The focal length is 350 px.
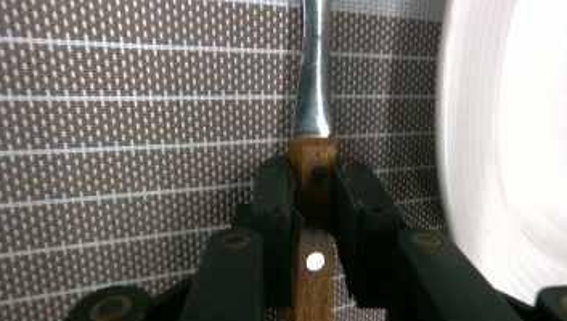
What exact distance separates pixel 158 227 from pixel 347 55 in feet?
0.244

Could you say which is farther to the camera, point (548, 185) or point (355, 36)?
point (548, 185)

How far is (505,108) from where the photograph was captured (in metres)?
0.125

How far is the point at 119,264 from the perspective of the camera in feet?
0.310

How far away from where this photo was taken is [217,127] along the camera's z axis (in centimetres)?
9.6

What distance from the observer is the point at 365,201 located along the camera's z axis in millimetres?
74

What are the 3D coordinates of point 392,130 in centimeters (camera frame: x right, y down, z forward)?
(3.7, -1.0, 11.7)

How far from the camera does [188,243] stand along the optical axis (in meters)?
0.100

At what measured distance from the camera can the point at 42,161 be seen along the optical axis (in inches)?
3.27

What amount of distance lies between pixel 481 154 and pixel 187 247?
8.7 centimetres

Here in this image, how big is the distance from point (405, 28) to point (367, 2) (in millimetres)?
16

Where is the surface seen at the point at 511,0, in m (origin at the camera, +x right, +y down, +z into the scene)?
(0.061, -0.043, 0.093)

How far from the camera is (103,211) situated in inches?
3.56

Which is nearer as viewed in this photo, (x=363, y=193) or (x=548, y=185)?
(x=363, y=193)

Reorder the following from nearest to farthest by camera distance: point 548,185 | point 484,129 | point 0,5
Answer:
1. point 0,5
2. point 484,129
3. point 548,185

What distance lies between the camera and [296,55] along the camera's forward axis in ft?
0.312

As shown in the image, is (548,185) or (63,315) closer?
(63,315)

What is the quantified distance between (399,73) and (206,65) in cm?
6.2

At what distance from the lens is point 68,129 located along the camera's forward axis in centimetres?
8.4

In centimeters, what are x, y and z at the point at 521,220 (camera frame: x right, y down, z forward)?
(8.3, 2.1, 12.2)

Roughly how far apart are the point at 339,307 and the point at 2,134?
4.26 inches

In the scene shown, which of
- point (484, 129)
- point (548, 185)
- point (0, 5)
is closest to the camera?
point (0, 5)

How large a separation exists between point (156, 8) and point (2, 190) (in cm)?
5.7
